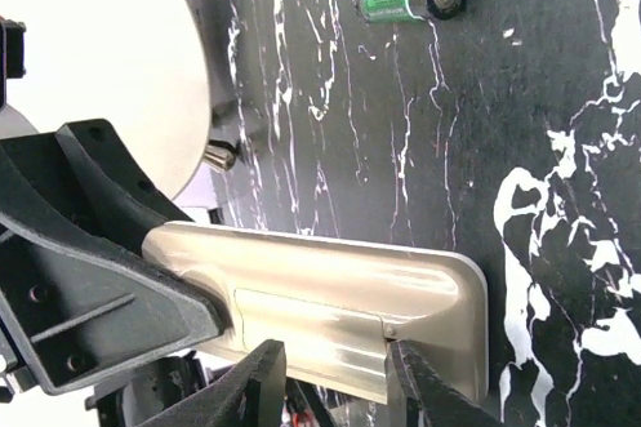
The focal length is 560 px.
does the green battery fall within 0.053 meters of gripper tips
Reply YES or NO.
NO

